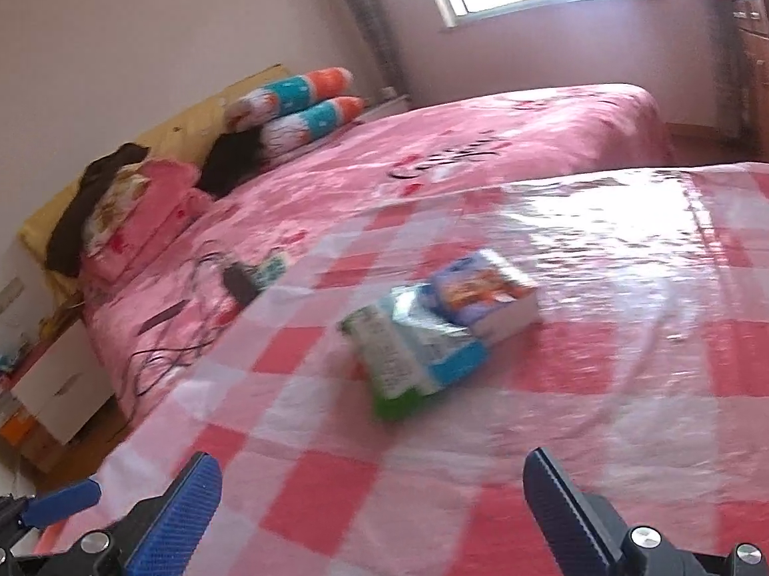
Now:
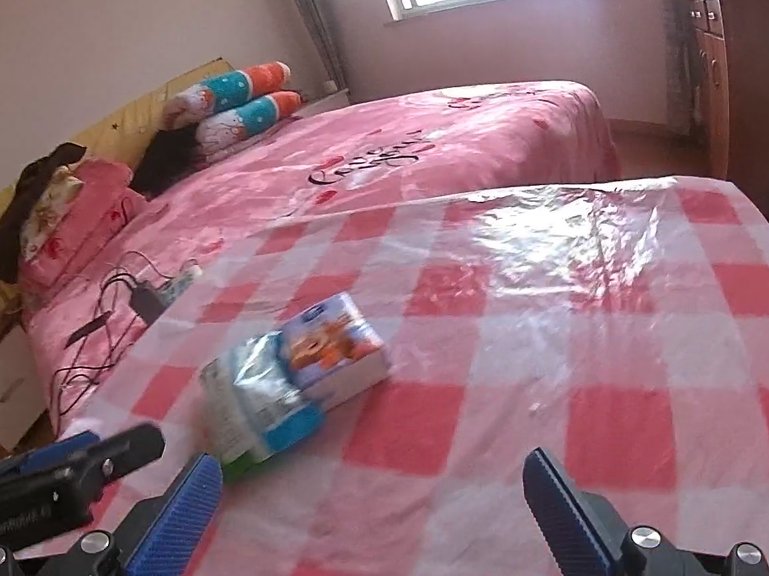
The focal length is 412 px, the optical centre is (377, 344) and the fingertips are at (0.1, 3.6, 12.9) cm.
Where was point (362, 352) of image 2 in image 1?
[521, 292]
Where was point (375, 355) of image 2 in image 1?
[532, 296]
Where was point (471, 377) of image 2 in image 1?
[616, 317]
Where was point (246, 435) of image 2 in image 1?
[415, 369]
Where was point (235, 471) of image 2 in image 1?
[400, 407]
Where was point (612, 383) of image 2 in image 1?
[732, 319]
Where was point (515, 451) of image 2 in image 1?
[667, 371]
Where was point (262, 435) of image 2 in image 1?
[431, 368]
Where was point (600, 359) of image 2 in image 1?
[718, 301]
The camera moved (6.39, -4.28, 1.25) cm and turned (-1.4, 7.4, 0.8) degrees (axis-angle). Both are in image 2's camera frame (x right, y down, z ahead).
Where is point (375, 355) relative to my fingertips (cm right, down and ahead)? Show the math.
Same point in image 1: (532, 296)
Lens distortion: too large to triangulate
Depth by eye ~ 23.2 cm
Right of the camera = (x - centre x) * depth / focal length = (375 - 377) * 23.2 / 412 = -0.1 cm
Down from the camera = (y - centre y) * depth / focal length = (355 - 344) * 23.2 / 412 = 0.6 cm
From the fingertips = (right, down, depth) - fingertips = (-0.1, 0.6, 23.2) - (0.1, 3.6, 12.9) = (-0.2, -3.0, 10.3) cm
Is that point where the fingertips would close? no
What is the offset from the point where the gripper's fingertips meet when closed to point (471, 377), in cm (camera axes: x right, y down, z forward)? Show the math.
Same point in image 1: (616, 317)
Lens distortion: too large to triangulate
Depth by eye ~ 22.3 cm
Right of the camera = (x - centre x) * depth / focal length = (471 - 377) * 22.3 / 412 = 5.1 cm
Down from the camera = (y - centre y) * depth / focal length = (377 - 344) * 22.3 / 412 = 1.8 cm
From the fingertips = (right, down, depth) - fingertips = (5.1, 1.8, 22.3) - (0.1, 3.6, 12.9) = (5.0, -1.8, 9.4) cm
Is that point where the fingertips would close? no
